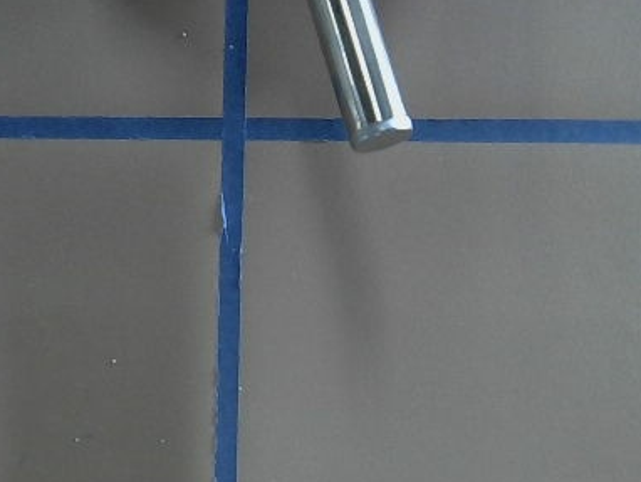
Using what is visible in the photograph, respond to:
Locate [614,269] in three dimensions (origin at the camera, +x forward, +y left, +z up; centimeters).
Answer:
(34.4, -12.5, -1.2)

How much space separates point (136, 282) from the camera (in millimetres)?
340

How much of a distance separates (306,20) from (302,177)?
6.8 cm

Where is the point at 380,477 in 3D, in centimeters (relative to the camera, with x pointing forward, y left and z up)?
(34.1, -2.6, -10.4)

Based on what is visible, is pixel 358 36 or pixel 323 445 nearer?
pixel 358 36

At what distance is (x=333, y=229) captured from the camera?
1.122 feet

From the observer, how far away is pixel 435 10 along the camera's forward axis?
0.34m

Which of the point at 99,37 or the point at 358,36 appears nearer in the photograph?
the point at 358,36

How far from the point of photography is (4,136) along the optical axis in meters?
0.34

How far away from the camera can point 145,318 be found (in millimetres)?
340

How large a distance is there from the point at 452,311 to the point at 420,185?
0.185ft

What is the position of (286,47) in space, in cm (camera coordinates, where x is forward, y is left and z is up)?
(34.3, 1.5, 8.5)

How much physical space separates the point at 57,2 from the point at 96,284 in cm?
12.7

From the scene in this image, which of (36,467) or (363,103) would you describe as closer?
(363,103)

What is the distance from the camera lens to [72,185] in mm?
340

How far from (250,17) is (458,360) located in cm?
17.5

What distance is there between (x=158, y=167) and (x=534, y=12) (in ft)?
0.58

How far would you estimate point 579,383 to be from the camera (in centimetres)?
34.3

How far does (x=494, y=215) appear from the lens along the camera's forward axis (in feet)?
1.13

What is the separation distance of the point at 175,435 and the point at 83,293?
7.6 centimetres

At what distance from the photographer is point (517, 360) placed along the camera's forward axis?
342 millimetres
